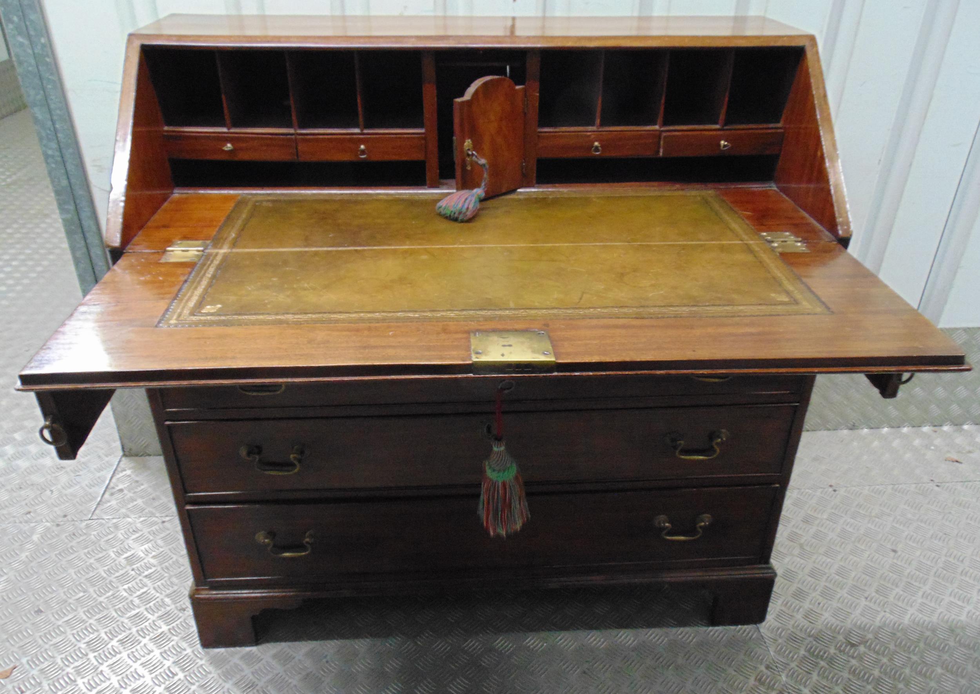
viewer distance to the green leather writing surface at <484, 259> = 1.228 meters.
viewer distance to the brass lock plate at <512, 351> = 1.042 meters.
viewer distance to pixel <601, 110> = 1.446 meters.
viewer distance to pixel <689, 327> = 1.092 meters.
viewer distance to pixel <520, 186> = 1.431 meters.
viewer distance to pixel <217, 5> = 1.496 meters.
